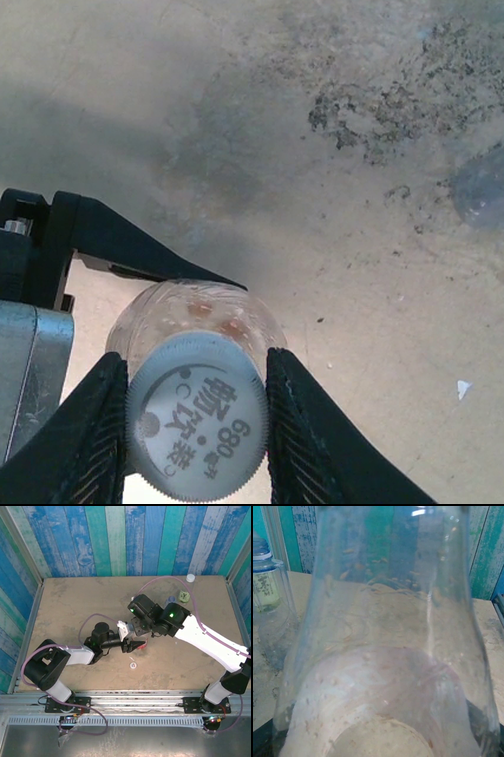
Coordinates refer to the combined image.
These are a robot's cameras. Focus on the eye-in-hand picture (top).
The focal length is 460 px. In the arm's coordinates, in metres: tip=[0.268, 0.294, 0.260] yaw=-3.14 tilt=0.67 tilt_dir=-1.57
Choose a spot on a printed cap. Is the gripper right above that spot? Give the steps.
Printed cap: at (198, 416)
Where the gripper would land: (198, 375)
Offset right in the picture ≈ 0.000 m
Offset up in the picture ≈ -0.007 m
Picture right, in the arm's axes = (cos(yaw), sin(yaw)) = (cos(-3.14), sin(-3.14)) = (-1.000, -0.002)
Picture up, in the arm's axes = (-sin(yaw), cos(yaw)) = (0.002, -1.000)
Move = offset right × picture right + offset up × picture up = 0.000 × (-1.000, -0.002) + (-0.007) × (0.002, -1.000) = (0.000, 0.007) m
New position = tip + move = (0.268, 0.294) + (0.000, 0.007) = (0.268, 0.301) m
Length of the move = √(0.000² + 0.007²) = 0.007 m
Lined up (within 0.02 m)? 0.007 < 0.02, so yes
